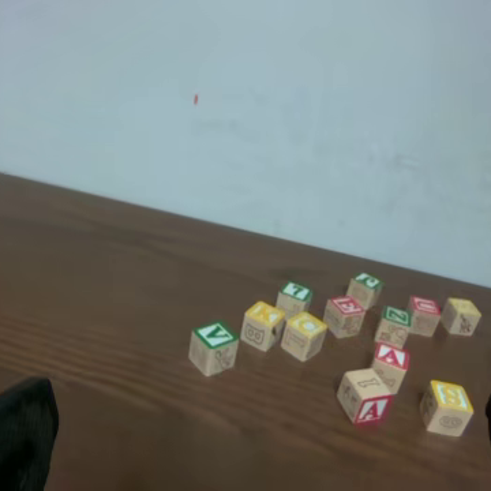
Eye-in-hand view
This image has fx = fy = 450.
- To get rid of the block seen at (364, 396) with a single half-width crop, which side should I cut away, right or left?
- right
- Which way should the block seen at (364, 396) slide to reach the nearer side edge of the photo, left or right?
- right
